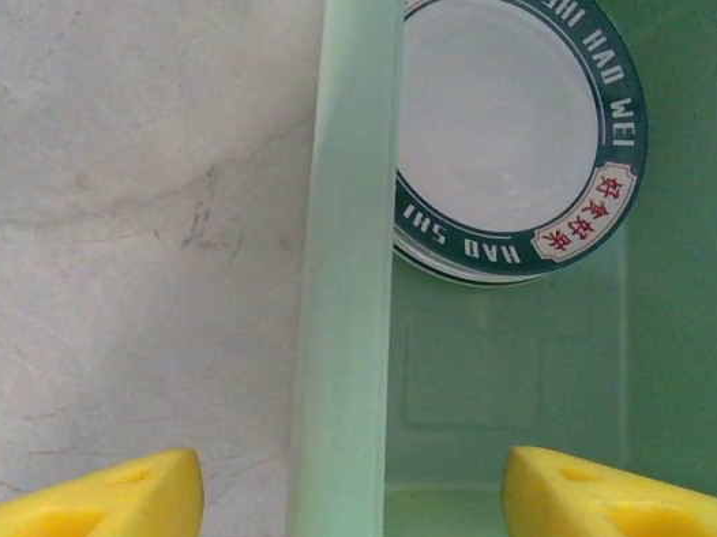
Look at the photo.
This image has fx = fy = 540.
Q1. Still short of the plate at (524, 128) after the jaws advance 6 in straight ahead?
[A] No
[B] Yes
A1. [B] Yes

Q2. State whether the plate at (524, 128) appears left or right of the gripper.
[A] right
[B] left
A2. [A] right

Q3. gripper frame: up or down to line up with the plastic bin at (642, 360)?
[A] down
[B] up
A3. [A] down

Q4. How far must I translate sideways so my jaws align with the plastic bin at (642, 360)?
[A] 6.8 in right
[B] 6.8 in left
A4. [A] 6.8 in right

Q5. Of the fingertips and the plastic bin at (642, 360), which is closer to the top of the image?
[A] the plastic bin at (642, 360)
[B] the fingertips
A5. [A] the plastic bin at (642, 360)

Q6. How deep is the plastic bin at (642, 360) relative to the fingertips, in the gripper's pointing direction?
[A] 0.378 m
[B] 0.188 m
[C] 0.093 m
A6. [B] 0.188 m

